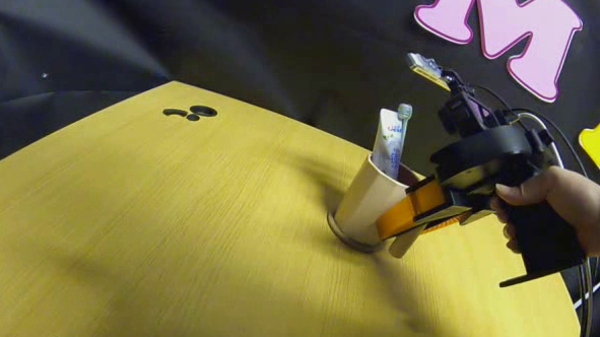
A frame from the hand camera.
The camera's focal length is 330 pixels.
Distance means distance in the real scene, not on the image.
Q: how far between the spot at [302, 24] and the spot at [175, 24]
A: ~25.1 centimeters
Q: how far between the spot at [140, 312] and the spot at [135, 47]
A: ~61.3 centimeters
Q: how far between the spot at [230, 109] and the spot at [8, 126]
A: ~48.7 centimeters
Q: Let me know the depth of the spot at [8, 126].
A: ~47.8 centimeters
Q: the depth at the spot at [302, 24]?
A: ~57.0 centimeters
Q: Which of the spot at [259, 166] and the spot at [230, 109] is at the front, depth-wise?
A: The spot at [259, 166]
